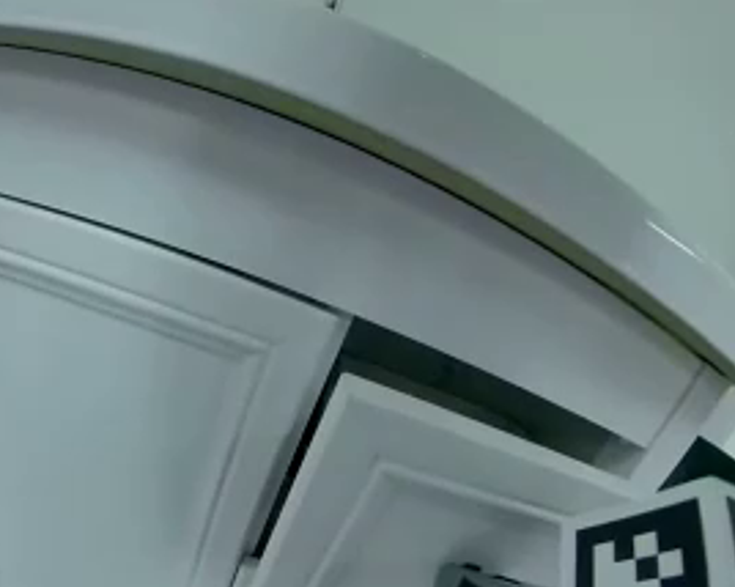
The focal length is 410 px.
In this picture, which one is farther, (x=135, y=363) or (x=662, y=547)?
(x=135, y=363)

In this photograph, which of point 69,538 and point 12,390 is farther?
point 69,538

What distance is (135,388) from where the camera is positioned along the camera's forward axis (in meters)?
0.260

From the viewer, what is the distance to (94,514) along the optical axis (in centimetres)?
27.3

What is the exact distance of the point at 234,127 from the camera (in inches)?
9.41

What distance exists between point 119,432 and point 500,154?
304 mm

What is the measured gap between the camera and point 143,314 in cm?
25.2

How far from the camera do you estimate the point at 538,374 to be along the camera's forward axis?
285 mm

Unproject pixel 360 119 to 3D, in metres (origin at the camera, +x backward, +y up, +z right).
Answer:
(-0.212, 0.087, -0.003)

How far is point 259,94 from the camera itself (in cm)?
21.9

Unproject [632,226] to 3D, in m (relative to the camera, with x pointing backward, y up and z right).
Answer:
(-0.233, 0.048, 0.155)

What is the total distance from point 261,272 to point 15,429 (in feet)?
0.769

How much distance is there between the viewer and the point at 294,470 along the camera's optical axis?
0.286m

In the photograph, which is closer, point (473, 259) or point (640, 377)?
point (473, 259)

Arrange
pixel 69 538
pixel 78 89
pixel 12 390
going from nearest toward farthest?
pixel 78 89
pixel 12 390
pixel 69 538

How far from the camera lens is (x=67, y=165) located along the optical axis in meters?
0.231

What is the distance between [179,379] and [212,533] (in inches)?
5.45

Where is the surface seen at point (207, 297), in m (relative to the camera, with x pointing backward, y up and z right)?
(-0.255, 0.001, -0.099)

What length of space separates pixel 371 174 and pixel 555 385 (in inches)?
7.66

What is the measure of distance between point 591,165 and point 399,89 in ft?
0.363

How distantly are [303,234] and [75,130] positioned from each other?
0.504 ft

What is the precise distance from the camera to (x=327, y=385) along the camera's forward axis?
27.9cm

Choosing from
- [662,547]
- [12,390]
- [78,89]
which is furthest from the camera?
[12,390]
